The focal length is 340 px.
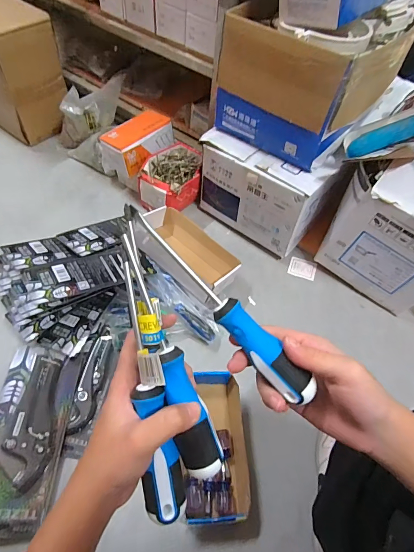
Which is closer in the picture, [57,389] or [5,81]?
[57,389]

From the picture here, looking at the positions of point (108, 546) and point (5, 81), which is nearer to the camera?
point (108, 546)

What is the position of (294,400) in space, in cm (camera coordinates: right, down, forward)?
(6.4, 9.1, 25.1)

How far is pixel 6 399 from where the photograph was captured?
621 millimetres

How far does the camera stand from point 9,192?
0.947 meters

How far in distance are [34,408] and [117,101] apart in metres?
0.901

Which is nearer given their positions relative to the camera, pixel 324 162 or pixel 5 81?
pixel 324 162

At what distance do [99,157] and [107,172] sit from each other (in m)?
0.047

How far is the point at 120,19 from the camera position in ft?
2.821

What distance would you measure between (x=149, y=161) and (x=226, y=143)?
0.245 m

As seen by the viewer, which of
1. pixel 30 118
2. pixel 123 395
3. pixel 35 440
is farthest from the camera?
pixel 30 118

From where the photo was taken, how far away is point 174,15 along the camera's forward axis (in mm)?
765

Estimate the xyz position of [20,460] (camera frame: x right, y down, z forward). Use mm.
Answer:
(-311, 307, 560)

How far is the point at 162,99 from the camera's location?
1076mm

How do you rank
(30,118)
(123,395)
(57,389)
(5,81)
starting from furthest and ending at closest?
(30,118), (5,81), (57,389), (123,395)

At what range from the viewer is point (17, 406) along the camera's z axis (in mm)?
608

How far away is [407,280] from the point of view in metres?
0.770

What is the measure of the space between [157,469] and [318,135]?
2.139 feet

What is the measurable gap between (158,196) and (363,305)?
59.4 centimetres

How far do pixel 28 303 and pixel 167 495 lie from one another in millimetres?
525

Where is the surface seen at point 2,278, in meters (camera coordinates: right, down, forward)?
(-0.430, 0.004, 0.707)

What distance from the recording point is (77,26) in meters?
1.040

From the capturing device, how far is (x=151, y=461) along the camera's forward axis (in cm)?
22.9
